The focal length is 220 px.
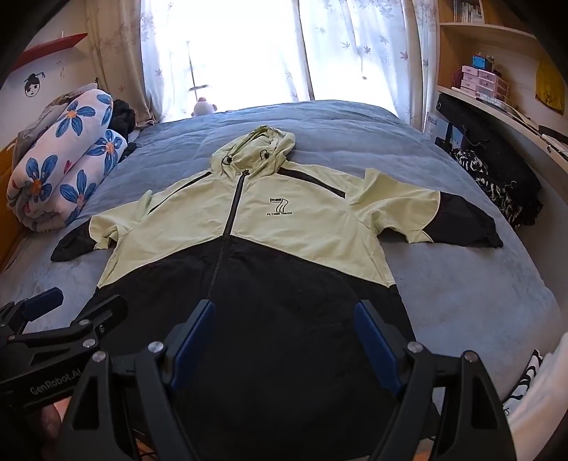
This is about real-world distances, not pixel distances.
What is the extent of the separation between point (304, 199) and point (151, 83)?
4.746 feet

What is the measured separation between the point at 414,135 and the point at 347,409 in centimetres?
101.0

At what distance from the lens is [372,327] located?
0.087 metres

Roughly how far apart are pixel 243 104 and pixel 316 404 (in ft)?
5.134

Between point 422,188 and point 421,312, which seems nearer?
point 421,312

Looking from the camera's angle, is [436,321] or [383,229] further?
[383,229]

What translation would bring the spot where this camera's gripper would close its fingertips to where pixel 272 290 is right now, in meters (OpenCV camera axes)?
(-0.017, 0.029, 0.177)

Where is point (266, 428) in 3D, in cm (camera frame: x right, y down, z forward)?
(-1.9, 19.5, 16.9)

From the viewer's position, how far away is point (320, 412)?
0.177 meters

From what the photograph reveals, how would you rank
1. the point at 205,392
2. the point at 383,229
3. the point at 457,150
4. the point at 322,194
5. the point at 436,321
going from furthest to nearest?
the point at 457,150, the point at 322,194, the point at 383,229, the point at 436,321, the point at 205,392

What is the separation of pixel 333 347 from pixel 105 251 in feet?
1.761

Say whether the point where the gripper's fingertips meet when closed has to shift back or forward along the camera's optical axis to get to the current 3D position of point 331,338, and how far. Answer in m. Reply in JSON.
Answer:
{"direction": "forward", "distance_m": 0.113}

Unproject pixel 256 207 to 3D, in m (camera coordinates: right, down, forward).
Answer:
(-0.058, -0.077, 0.458)

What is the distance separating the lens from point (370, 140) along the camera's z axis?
69.4 centimetres

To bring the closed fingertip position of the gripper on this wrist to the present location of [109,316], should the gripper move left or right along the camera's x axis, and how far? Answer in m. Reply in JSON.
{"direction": "left", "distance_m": 0.112}

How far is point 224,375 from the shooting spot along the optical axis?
0.217 metres

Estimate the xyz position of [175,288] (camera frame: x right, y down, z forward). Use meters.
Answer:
(-0.176, 0.072, 0.317)

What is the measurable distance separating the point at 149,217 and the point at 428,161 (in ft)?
2.843

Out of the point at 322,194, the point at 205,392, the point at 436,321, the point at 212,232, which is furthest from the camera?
the point at 322,194

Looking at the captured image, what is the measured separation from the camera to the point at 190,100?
119.9 centimetres

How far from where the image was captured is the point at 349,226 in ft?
1.279

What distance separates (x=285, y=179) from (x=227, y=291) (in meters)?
0.326

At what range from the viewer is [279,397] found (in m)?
0.195

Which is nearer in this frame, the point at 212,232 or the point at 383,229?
the point at 383,229

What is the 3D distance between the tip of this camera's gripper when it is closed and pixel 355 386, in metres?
0.155

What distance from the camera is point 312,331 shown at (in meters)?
0.252

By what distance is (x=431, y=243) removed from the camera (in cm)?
35.8
